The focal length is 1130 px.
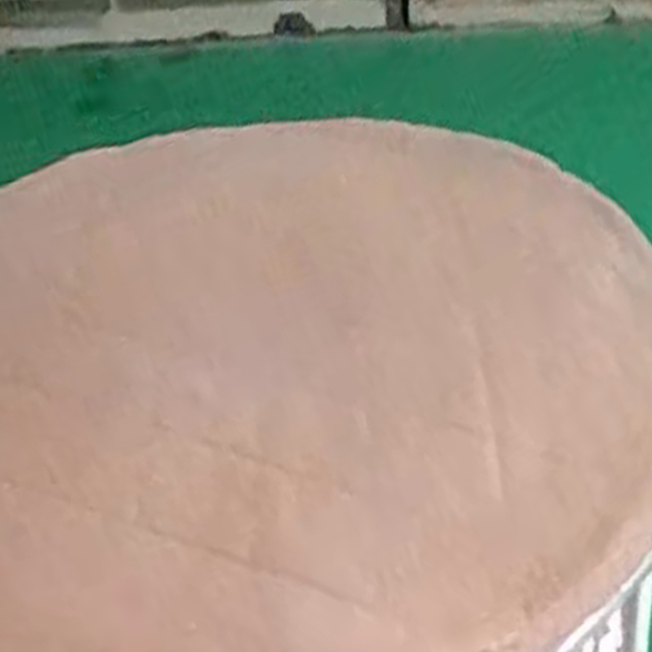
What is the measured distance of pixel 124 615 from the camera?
0.552m

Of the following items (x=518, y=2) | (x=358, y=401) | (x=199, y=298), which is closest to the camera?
(x=358, y=401)

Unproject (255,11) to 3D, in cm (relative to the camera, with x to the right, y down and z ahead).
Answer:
(-9.2, -39.8, 148.8)

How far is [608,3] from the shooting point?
1537 mm

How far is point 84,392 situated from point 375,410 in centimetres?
18.9

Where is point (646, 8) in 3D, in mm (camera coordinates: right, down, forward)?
(412, -406, 1541)

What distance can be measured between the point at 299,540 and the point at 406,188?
0.330 m

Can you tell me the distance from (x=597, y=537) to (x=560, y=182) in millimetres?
317

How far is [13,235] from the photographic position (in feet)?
2.642

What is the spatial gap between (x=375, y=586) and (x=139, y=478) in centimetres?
15.2

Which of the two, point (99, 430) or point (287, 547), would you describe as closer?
point (287, 547)

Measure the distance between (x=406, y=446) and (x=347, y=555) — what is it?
0.091 m

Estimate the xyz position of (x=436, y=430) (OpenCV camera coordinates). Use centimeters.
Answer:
(6.5, 6.2, 66.4)

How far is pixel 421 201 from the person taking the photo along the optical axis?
2.723 feet

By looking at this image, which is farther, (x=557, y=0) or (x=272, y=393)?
(x=557, y=0)

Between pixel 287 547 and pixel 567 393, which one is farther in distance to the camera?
pixel 567 393

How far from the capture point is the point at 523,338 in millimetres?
745

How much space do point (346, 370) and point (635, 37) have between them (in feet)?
3.465

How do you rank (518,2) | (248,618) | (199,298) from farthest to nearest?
(518,2)
(199,298)
(248,618)

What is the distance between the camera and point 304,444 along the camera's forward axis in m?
0.648

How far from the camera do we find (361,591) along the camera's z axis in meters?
0.569

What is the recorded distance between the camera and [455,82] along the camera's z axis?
1.624 m

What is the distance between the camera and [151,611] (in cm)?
55.4
